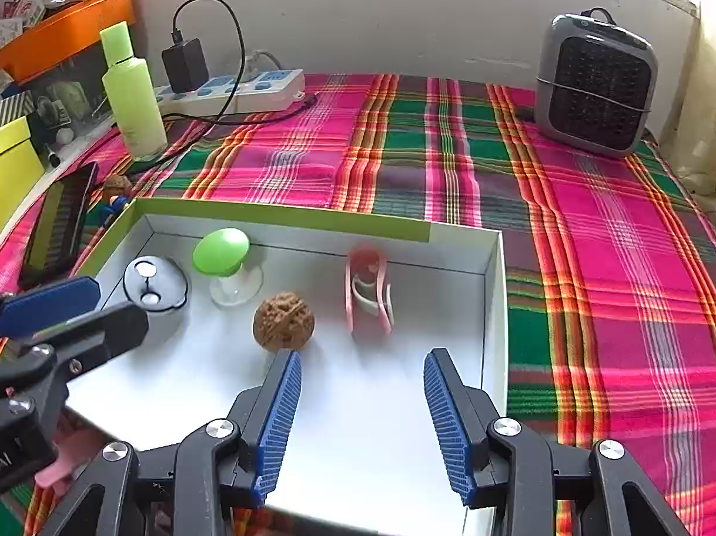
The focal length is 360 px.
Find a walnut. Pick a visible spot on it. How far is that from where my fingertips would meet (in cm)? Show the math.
Where the fingertips would meet: at (361, 368), depth ~ 12.9 cm
Walnut: at (284, 323), depth ~ 16.4 cm
Forward = object depth - fingertip depth = 16.4 - 12.9 = 3.5 cm
Right of the fingertips ~ -3.5 cm
Down from the fingertips ~ -1.1 cm
Distance = sqrt(forward**2 + right**2 + down**2) = sqrt(3.5**2 + (-3.5)**2 + (-1.1)**2) = 5.1 cm
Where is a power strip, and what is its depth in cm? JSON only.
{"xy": [274, 90], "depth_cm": 35.3}
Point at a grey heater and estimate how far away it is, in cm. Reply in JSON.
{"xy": [598, 71], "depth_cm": 23.5}
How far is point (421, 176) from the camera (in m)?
0.27
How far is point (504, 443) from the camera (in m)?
0.07
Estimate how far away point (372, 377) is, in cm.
16.7
